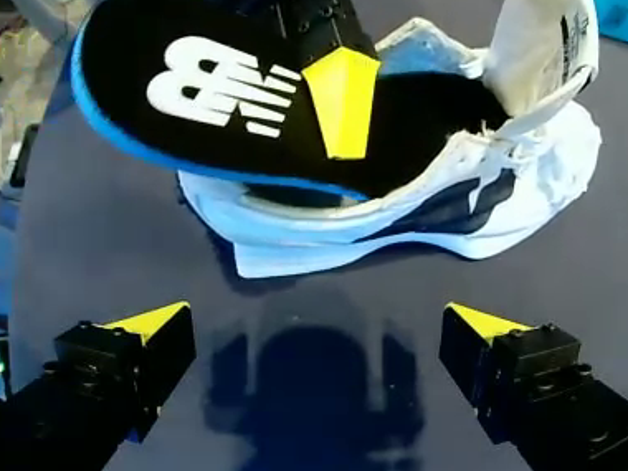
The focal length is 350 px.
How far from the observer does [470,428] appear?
194mm

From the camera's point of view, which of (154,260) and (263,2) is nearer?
(263,2)

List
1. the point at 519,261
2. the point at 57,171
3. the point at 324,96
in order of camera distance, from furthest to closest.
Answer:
the point at 57,171, the point at 519,261, the point at 324,96

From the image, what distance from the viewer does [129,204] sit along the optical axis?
0.779 feet

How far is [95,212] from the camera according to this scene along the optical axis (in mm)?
236

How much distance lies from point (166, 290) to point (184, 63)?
0.573 feet

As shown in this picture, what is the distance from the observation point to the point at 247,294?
221mm

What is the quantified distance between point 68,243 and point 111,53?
22.2cm

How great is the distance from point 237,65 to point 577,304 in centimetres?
27.9

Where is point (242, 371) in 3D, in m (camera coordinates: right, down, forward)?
(-0.045, 0.088, 0.209)

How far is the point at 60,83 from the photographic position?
0.272 meters

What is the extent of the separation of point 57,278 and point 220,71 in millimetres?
237

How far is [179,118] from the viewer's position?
0.082 metres

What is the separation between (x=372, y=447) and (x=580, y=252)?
0.214 meters

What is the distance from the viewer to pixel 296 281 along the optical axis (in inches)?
8.77

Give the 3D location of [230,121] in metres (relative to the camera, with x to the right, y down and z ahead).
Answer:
(-0.024, -0.032, 0.094)

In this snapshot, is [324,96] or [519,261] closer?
[324,96]

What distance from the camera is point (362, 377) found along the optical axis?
0.678 feet

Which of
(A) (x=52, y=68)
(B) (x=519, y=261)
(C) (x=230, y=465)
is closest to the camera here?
(C) (x=230, y=465)

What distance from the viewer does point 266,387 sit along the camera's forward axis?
206mm

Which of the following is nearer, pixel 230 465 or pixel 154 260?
pixel 230 465

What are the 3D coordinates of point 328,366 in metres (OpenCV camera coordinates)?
(0.009, 0.083, 0.209)

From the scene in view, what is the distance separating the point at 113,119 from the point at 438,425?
0.238 m
